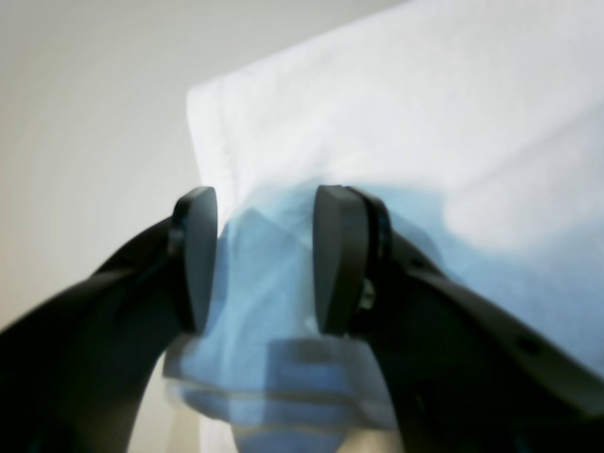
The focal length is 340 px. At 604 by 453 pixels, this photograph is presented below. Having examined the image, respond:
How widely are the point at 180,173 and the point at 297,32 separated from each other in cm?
7.6

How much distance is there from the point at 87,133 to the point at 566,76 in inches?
8.07

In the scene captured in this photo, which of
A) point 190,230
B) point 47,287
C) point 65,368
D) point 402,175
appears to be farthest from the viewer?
point 47,287

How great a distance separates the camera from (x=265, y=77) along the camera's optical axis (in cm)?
13.9

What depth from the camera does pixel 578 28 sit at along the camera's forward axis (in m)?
0.106

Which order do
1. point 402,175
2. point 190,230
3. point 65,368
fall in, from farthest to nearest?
1. point 402,175
2. point 190,230
3. point 65,368

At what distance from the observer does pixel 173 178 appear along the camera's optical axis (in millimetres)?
151

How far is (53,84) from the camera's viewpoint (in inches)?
7.48

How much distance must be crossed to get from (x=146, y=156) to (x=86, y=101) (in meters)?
0.059

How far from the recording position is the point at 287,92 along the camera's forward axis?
5.41 inches

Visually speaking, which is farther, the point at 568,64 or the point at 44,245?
the point at 44,245

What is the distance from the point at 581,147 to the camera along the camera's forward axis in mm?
103

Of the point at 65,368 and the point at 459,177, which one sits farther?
the point at 459,177

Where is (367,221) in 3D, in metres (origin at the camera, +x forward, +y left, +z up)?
(0.084, -0.016, 0.001)

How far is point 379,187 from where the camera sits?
127 mm

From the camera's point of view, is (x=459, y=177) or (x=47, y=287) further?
(x=47, y=287)

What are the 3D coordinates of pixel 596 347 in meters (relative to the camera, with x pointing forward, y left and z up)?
(0.099, -0.082, -0.034)

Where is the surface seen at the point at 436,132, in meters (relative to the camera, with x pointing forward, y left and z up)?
(0.120, -0.046, 0.032)

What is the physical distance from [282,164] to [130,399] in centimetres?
9.4

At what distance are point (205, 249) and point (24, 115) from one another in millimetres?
186

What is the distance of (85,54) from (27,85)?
5.3 cm

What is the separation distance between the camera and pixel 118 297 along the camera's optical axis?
2.71 inches

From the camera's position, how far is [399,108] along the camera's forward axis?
12.5cm
